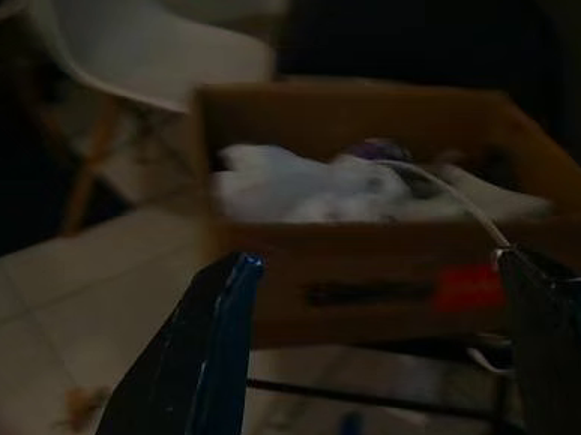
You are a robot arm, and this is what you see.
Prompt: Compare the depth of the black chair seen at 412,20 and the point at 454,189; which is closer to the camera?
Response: the point at 454,189

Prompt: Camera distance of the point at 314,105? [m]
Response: 0.802 m

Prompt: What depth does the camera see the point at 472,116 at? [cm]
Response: 82.0 cm

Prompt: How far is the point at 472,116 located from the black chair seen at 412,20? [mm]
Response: 180 mm

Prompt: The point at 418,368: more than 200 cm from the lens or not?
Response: no

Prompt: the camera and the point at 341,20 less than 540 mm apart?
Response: no

